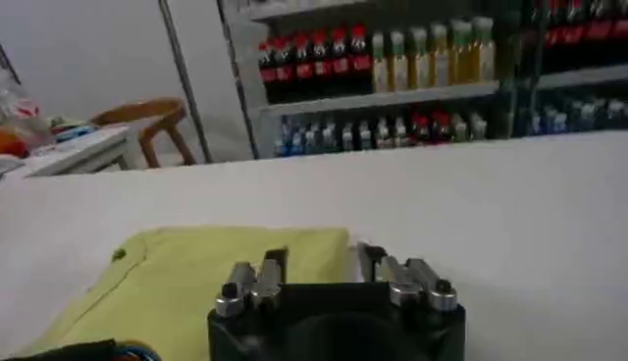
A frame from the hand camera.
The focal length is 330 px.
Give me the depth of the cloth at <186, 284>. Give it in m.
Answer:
Close to 0.32m.
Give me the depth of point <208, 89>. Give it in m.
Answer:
Close to 1.93m.
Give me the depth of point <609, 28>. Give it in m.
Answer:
Close to 1.02m.
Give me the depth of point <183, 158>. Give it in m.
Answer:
Close to 1.65m.
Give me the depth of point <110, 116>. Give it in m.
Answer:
Close to 1.76m.
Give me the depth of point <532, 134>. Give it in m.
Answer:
Close to 1.19m.
